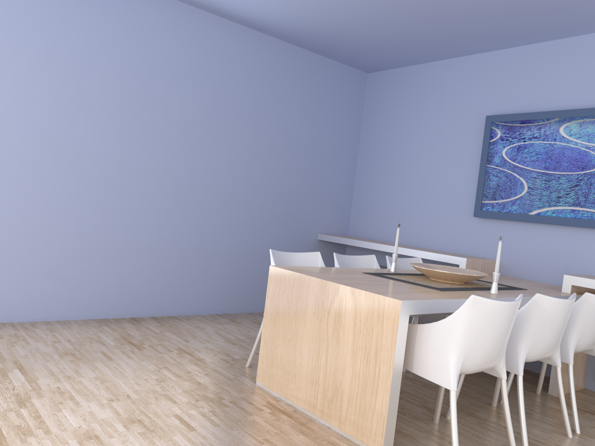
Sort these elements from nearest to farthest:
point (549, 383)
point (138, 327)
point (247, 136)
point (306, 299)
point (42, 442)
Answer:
point (42, 442) < point (306, 299) < point (549, 383) < point (138, 327) < point (247, 136)

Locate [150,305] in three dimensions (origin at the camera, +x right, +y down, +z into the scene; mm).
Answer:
(-1268, 713, 4436)

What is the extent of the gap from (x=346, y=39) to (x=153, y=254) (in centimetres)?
263

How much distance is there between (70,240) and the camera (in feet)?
13.0

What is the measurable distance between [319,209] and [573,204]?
248cm

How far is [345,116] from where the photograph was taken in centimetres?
567

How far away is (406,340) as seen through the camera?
2454 mm

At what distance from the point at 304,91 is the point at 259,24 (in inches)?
33.7

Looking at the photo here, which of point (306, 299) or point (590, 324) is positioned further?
point (590, 324)

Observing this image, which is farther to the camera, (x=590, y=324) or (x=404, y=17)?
(x=404, y=17)

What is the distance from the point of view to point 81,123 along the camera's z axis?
3.95m

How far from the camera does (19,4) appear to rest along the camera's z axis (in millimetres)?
3613

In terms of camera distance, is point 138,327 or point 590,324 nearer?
point 590,324

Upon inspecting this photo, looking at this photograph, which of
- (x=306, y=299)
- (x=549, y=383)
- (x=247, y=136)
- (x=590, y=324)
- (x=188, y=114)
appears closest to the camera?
(x=306, y=299)

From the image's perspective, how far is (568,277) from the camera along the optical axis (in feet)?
11.7

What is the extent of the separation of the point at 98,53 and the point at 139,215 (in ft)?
4.27

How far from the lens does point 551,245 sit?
4109 millimetres

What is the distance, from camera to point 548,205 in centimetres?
408

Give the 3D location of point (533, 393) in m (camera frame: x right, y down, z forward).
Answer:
(1.63, 1.18, 3.56)

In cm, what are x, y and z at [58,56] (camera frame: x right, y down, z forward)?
(-176, -123, 380)

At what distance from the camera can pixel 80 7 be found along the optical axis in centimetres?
386

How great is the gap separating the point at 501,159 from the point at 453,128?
2.13 feet

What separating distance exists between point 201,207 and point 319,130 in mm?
1592
